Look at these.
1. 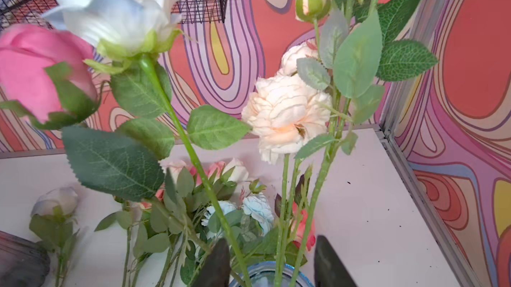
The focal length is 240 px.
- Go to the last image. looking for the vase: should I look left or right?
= left
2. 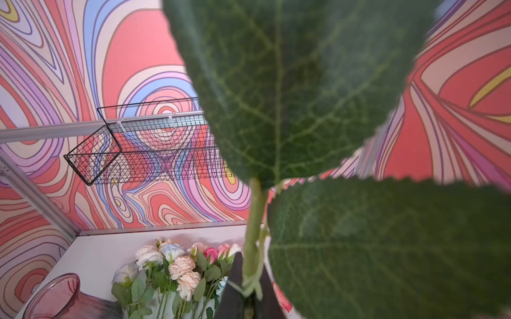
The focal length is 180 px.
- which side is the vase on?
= left
